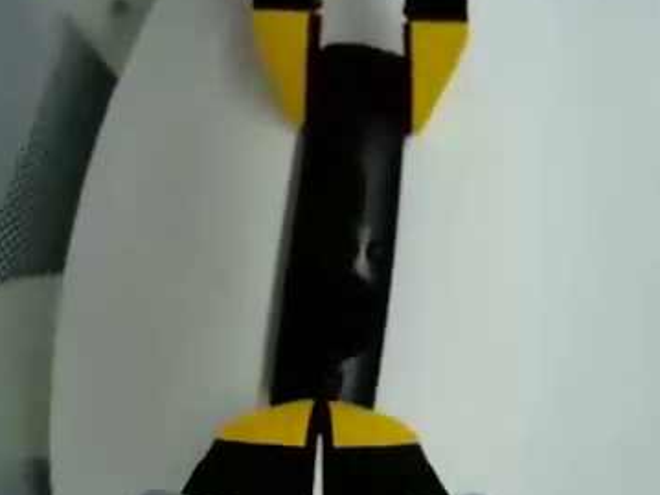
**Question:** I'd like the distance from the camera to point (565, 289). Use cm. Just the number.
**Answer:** 14.8

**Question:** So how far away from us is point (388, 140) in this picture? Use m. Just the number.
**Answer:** 0.140

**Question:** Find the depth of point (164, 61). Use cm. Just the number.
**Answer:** 15.6

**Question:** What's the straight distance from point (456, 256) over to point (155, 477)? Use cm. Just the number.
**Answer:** 15.8

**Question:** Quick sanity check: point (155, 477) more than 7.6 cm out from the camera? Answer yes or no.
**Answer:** Yes.

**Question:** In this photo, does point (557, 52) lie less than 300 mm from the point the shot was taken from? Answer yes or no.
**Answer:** Yes.

